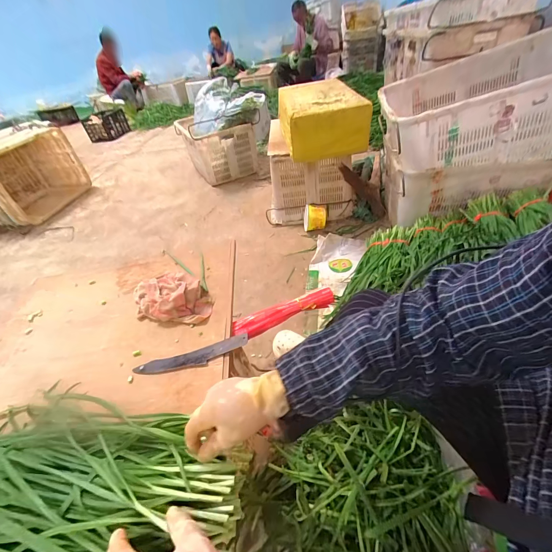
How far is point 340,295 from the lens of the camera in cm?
113.1

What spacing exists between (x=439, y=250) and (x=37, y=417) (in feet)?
3.53

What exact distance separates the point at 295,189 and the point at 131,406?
1255mm

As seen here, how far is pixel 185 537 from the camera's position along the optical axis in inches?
11.02

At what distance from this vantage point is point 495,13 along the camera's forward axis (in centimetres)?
120.6

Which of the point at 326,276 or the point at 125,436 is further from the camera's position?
the point at 326,276

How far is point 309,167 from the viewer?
1.41 m

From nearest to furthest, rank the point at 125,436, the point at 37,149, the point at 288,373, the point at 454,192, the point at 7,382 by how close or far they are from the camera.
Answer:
1. the point at 288,373
2. the point at 125,436
3. the point at 7,382
4. the point at 454,192
5. the point at 37,149

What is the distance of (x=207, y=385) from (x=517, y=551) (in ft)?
1.40

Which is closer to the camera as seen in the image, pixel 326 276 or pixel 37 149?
pixel 326 276

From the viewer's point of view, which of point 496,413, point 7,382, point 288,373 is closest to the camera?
point 288,373

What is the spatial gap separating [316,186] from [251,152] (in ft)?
2.73

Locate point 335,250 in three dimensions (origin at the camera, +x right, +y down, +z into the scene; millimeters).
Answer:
(276, -117, 1341)

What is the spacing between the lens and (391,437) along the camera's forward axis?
51.6 centimetres

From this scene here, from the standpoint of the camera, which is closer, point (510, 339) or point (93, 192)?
point (510, 339)

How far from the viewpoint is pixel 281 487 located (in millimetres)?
507

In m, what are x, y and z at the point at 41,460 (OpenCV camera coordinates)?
(-0.346, 0.271, 0.425)

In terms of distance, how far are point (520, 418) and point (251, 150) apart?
2.09 m

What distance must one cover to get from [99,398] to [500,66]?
1.76 meters

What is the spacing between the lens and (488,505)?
339 millimetres

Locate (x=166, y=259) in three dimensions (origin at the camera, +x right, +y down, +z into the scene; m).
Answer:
(-0.297, -0.044, 0.783)

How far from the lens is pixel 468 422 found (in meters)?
0.40

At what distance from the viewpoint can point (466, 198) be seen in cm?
112.8
